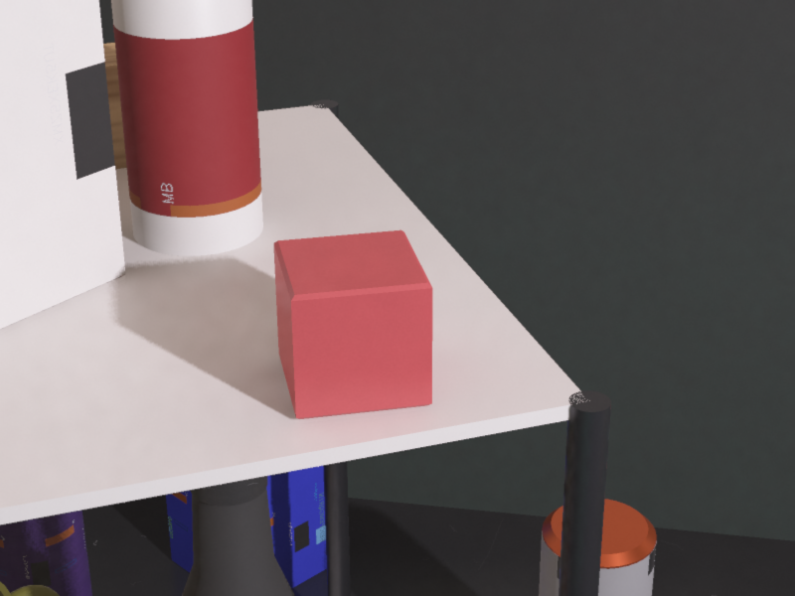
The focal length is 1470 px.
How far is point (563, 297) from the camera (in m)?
1.209
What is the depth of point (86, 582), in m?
0.823
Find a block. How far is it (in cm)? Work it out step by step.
Position in the image: (354, 324)
Endpoints: (348, 234), (363, 411)
Size in the image = sqrt((363 - 348)**2 + (411 - 234)**2) = 178 px
True size ~ 5.4 cm
Distance from the camera = focal length * true size / size in the image = 1470 * 5.4 / 178 = 44.6 cm
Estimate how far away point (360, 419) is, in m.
0.425
